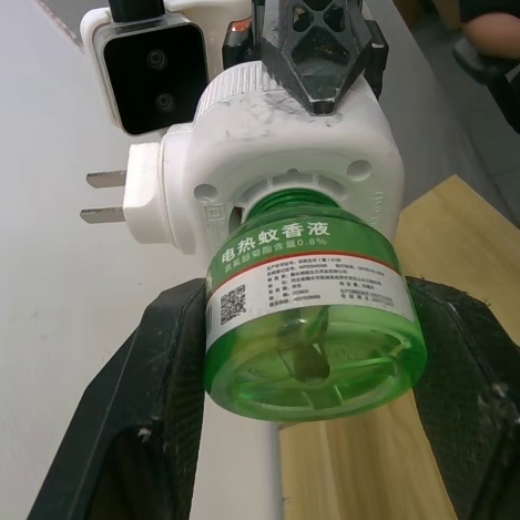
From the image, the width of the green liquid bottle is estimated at 3.7 cm.
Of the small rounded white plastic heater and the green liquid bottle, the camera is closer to the green liquid bottle.
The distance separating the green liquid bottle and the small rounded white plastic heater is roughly 4.3 cm.
